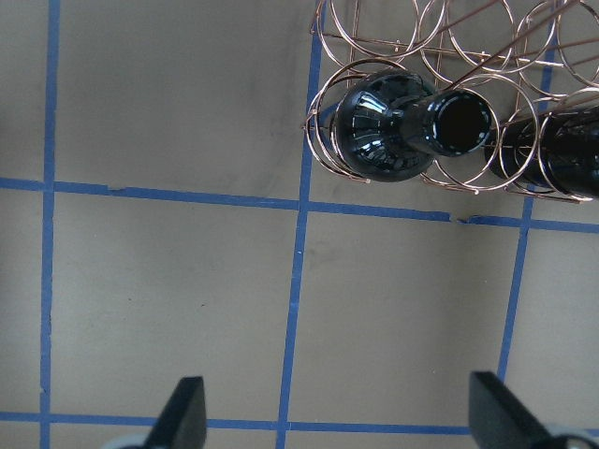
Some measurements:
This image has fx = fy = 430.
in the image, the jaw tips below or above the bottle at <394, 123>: below
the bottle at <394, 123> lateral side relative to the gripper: right
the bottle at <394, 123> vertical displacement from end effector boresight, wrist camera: 107 mm up
